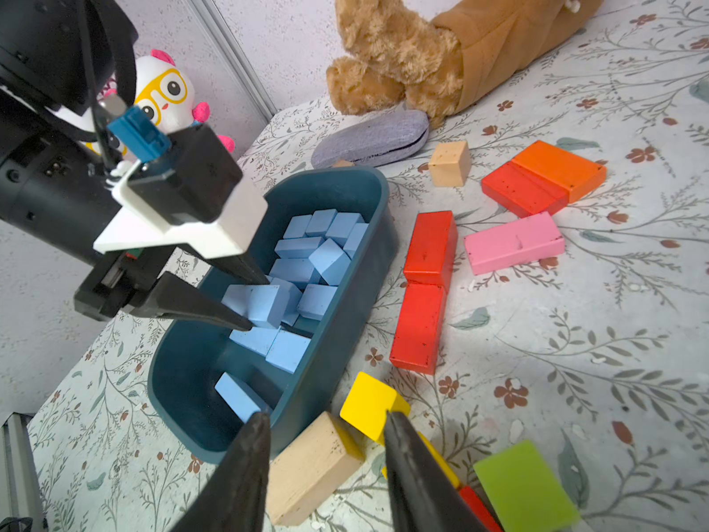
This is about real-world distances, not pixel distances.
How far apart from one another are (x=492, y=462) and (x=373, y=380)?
0.239 feet

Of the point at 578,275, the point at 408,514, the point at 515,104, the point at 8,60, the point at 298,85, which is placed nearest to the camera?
the point at 408,514

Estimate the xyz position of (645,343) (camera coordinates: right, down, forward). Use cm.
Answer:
(16.0, 4.0, 18.1)

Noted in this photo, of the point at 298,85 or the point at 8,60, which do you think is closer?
the point at 8,60

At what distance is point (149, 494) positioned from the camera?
253 millimetres

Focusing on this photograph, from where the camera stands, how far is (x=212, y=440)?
0.208 m

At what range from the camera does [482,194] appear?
288 millimetres

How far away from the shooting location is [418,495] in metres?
0.066

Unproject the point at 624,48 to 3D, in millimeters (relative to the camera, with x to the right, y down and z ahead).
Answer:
(267, -202, 318)

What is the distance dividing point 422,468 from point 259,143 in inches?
26.04

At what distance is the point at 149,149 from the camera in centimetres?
11.4

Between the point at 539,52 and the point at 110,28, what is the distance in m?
0.409

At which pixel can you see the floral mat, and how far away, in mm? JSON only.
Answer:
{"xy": [595, 344], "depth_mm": 189}

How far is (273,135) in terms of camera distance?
610 millimetres

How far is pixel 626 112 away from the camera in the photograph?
27.3 centimetres

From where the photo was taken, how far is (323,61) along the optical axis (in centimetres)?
58.6

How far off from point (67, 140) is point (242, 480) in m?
0.200

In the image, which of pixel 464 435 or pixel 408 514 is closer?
pixel 408 514
